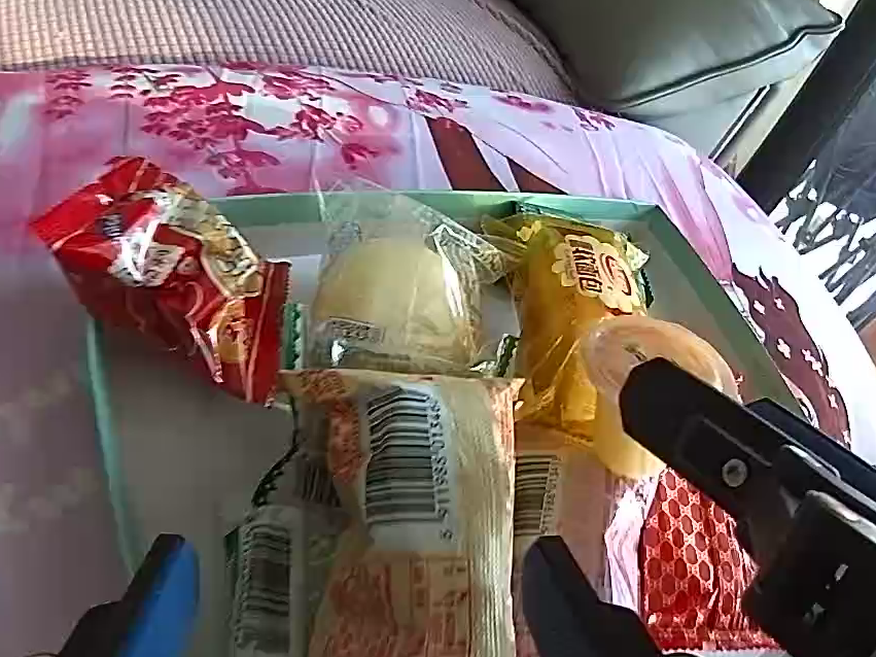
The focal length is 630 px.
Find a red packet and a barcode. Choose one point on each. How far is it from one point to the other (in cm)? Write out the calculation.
Red packet: at (164, 276), depth ~ 17.1 cm
Barcode: at (407, 460), depth ~ 13.4 cm
Difference in the image plane ~ 8.0 cm
Depth difference = 17.1 - 13.4 = 3.7 cm
Straight-line distance = sqrt(difference in the image plane**2 + depth difference**2) = sqrt(8.0**2 + 3.7**2) = 8.8 cm
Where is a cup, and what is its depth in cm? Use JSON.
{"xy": [628, 426], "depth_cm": 12.8}
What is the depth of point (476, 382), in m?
0.153
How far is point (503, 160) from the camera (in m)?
0.336
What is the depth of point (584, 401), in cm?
17.8
